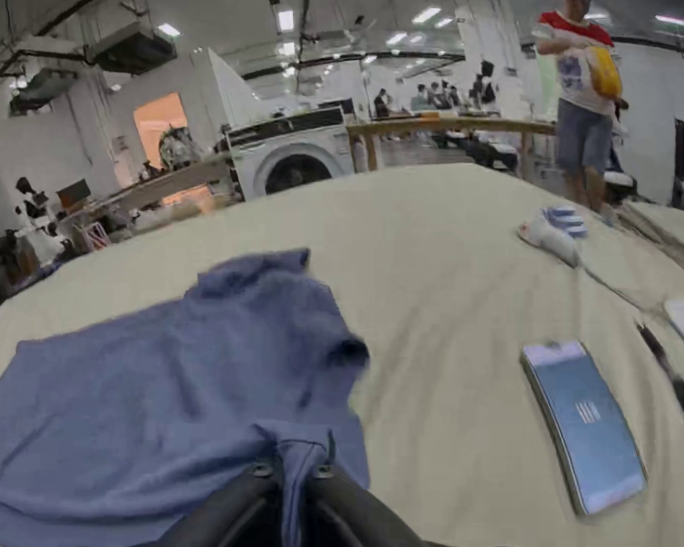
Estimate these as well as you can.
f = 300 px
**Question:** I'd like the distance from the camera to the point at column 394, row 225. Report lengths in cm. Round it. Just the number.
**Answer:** 55

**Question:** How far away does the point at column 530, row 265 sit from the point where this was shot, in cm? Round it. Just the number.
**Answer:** 37

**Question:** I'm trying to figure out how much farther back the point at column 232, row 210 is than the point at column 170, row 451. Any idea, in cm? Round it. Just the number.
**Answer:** 73

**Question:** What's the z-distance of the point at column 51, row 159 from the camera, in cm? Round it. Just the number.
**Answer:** 344

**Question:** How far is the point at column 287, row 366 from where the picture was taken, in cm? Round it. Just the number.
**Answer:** 26

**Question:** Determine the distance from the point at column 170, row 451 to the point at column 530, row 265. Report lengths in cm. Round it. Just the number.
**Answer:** 48

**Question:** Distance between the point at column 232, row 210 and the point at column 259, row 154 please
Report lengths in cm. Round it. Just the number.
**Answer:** 62

